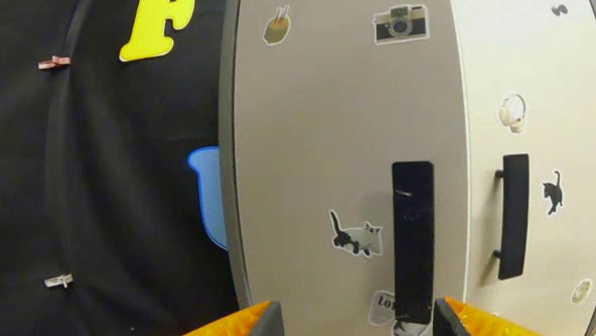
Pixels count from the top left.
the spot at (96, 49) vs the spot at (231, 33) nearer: the spot at (231, 33)
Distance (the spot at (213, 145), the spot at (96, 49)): 55.8 centimeters
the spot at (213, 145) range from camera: 80.4 centimeters
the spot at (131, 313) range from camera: 79.8 centimeters
